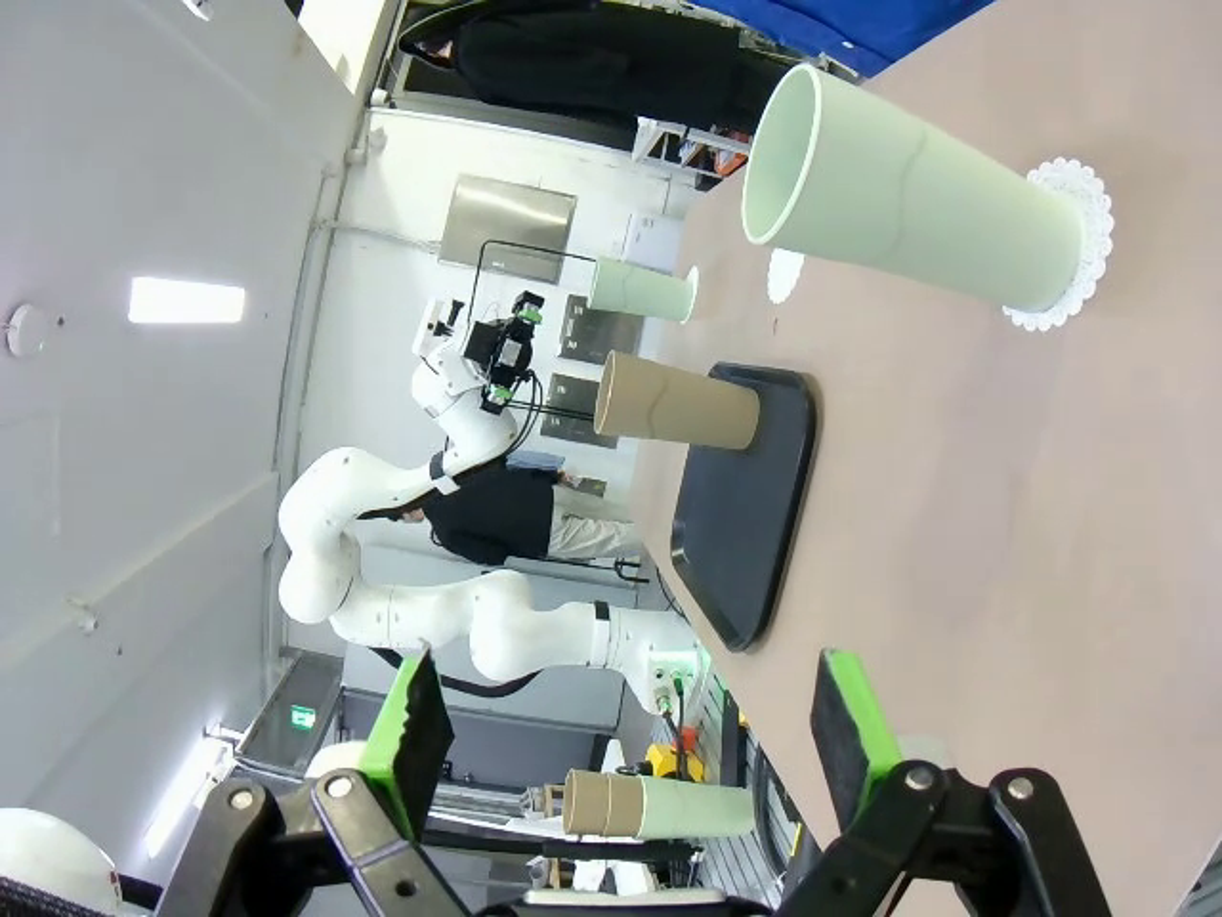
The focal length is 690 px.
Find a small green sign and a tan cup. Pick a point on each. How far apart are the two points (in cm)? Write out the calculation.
Small green sign: pixel (302, 717), depth ≈ 437.0 cm
Tan cup: pixel (652, 400), depth ≈ 66.6 cm
Gap across the image ≈ 288.5 cm
Depth gap = 437.0 - 66.6 = 370.4 cm
Total distance = √(gap across the image² + depth gap²) = √(288.5² + 370.4²) = 469.5 cm
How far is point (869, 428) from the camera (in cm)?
47.4
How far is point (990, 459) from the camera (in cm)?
33.8
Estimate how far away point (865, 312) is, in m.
0.502
